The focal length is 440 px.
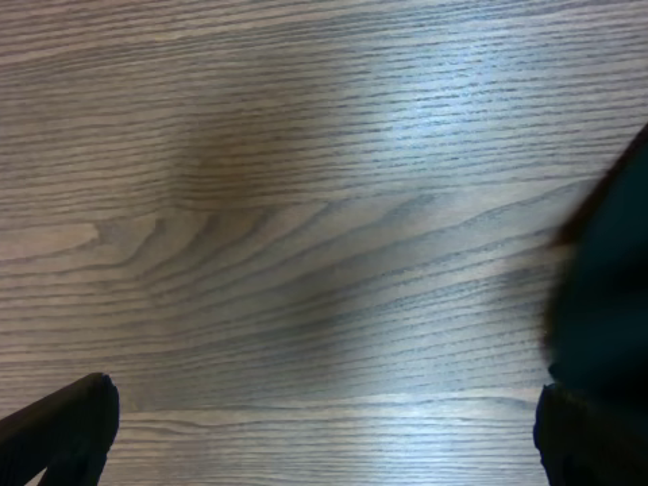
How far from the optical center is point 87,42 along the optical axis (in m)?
0.223

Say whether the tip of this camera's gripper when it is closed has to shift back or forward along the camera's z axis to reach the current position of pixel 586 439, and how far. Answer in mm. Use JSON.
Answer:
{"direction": "back", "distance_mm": 19}

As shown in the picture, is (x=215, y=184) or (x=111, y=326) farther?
(x=111, y=326)

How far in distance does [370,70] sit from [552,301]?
0.524 ft

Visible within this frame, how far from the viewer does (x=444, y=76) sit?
21.7cm

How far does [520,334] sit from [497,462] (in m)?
0.088

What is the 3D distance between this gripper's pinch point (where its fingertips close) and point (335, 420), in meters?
0.189

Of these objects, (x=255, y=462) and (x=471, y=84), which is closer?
(x=471, y=84)

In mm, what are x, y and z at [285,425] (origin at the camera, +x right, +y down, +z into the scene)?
(-24, 114, 272)

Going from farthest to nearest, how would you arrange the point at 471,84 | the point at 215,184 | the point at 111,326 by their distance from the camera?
the point at 111,326, the point at 215,184, the point at 471,84

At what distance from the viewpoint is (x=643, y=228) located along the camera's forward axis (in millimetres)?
225

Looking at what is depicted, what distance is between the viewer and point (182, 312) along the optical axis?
0.257 m

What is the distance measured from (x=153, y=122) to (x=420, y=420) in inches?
9.03

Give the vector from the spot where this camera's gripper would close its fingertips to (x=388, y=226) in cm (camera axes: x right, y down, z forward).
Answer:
(3.4, -4.3, 14.2)

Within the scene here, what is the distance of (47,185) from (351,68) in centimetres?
17.7

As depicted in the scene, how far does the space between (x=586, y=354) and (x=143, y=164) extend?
0.877 feet

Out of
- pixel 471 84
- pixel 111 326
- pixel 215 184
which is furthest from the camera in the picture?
pixel 111 326

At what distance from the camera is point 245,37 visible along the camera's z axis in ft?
0.714

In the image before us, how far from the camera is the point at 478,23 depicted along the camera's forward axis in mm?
210

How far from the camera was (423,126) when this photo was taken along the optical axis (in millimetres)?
223

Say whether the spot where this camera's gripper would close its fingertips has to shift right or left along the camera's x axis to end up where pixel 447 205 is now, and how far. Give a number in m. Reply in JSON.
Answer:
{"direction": "right", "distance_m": 0.065}

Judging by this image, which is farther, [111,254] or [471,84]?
[111,254]

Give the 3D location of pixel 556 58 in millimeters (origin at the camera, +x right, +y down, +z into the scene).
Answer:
(114, -90, 211)

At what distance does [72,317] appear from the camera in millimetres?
262

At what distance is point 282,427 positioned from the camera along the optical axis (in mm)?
272

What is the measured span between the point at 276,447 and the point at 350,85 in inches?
8.67

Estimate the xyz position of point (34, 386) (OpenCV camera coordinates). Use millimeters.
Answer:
(-182, 91, 276)
